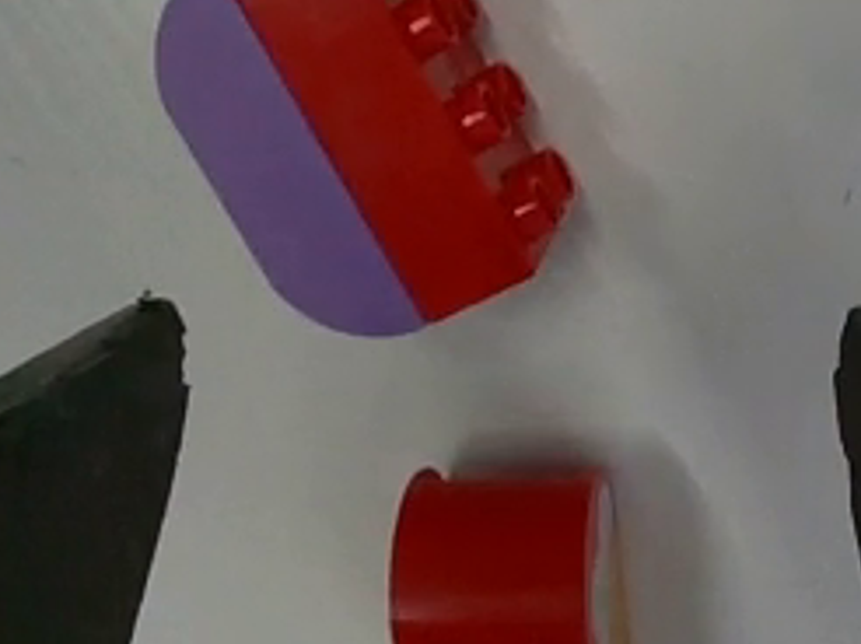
### Give me a length estimate for the purple brick at (232, 110). Give it in cm.
5.7

